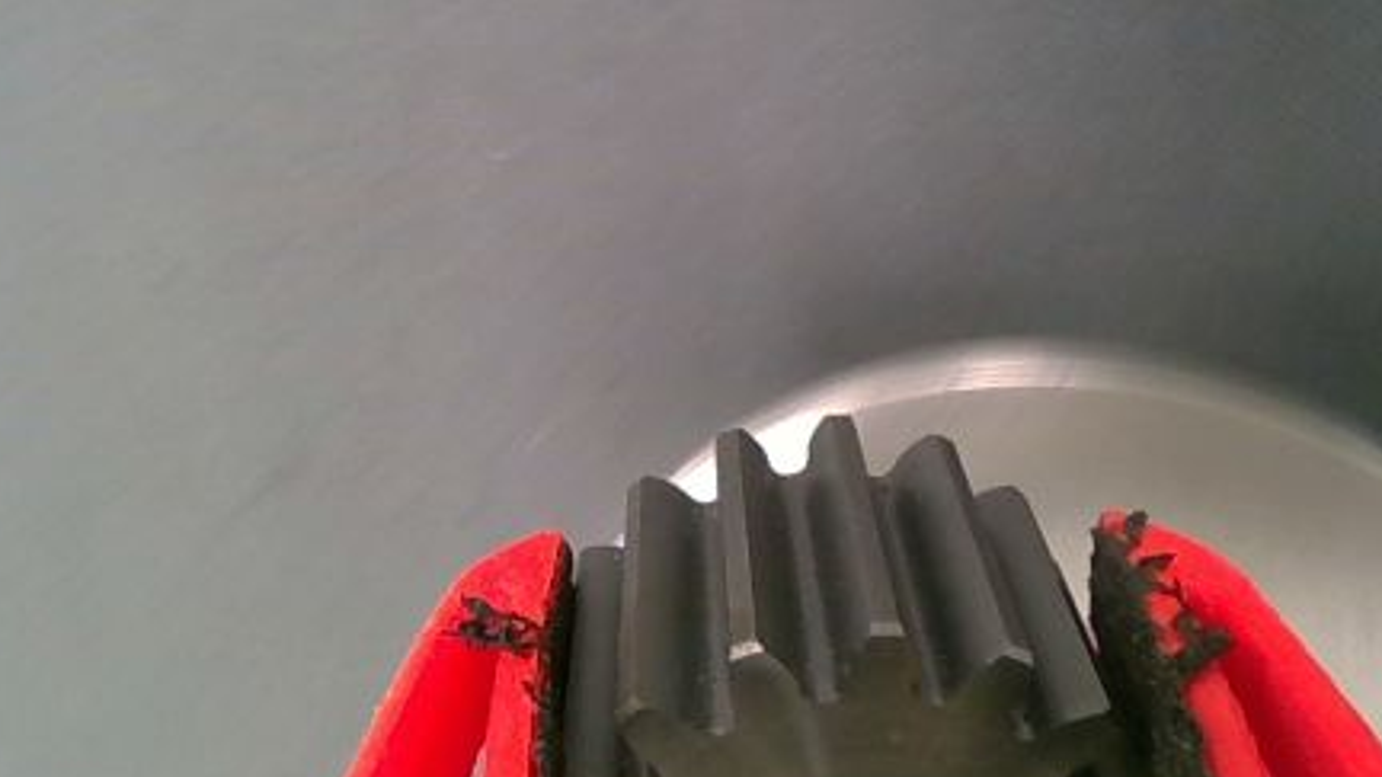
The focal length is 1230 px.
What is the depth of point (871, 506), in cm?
8.8
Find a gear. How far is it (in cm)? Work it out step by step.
Position in the image: (826, 746)
Edge pixels: (567, 716), (1118, 716)
Span in pixels = 1118 - 567 = 551 px
Physical span ≈ 3.6 cm
Depth = focal length · physical span / span in pixels = 1230 · 3.6 / 551 = 8.0 cm
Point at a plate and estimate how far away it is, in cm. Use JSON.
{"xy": [1290, 478], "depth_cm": 14.5}
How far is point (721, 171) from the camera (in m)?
0.15
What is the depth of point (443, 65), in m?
0.15
